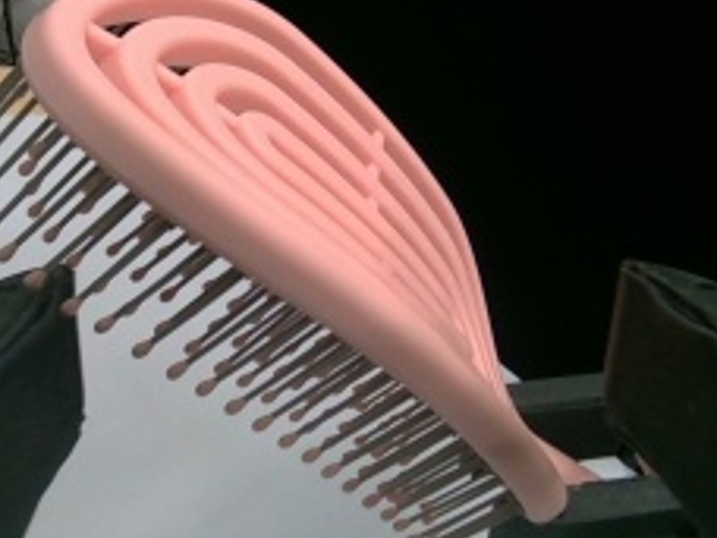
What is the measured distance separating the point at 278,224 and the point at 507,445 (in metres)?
0.04

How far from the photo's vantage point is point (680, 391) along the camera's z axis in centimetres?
8.5

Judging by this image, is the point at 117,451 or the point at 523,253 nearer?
the point at 117,451

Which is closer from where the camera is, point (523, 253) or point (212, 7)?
point (212, 7)

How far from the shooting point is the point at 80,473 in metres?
0.24

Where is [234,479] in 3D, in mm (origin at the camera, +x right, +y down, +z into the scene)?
(-51, 85, 273)

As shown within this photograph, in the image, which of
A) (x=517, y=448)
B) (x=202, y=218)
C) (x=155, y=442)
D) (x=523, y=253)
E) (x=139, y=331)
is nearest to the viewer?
(x=202, y=218)

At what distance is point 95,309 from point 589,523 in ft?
0.77

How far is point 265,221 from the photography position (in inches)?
2.68

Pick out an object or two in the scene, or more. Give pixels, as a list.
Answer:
- brush (268, 199)

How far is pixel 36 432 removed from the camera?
0.249 feet

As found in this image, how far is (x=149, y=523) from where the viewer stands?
0.778 feet

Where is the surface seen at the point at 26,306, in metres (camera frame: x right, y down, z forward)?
(-0.039, 0.004, 0.076)

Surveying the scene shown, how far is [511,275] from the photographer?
1204mm

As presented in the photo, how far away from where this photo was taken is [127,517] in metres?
0.23

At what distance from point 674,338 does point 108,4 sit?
0.08 meters

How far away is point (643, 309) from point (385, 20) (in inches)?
49.50

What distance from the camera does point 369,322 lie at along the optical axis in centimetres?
7.4
